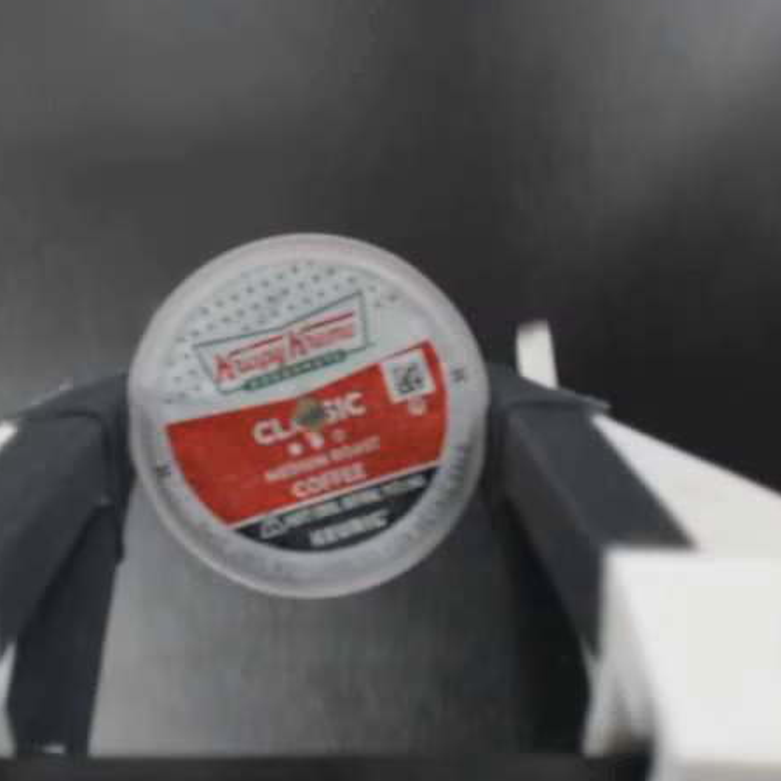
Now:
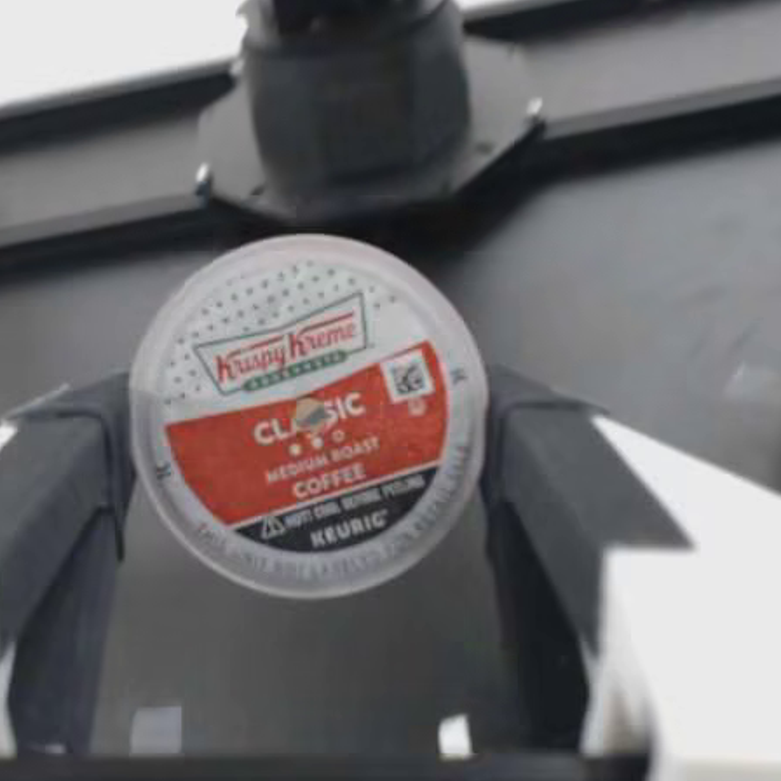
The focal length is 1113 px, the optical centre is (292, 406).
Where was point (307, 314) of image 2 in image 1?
moved
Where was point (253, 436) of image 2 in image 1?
moved
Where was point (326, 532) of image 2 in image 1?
moved
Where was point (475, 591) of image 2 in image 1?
[564, 192]
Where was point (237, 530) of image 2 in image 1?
moved
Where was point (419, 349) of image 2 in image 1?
moved
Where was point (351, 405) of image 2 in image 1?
moved
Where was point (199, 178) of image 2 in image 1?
out of view
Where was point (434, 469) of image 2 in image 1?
moved
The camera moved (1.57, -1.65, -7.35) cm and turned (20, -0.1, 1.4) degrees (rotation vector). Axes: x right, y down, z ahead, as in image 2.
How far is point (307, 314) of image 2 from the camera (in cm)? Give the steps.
Match in image 1: it moved, so can't triangulate
Estimated depth ≈ 11.5 cm
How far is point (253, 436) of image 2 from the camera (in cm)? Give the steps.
Match in image 1: it moved, so can't triangulate
Estimated depth ≈ 11.7 cm
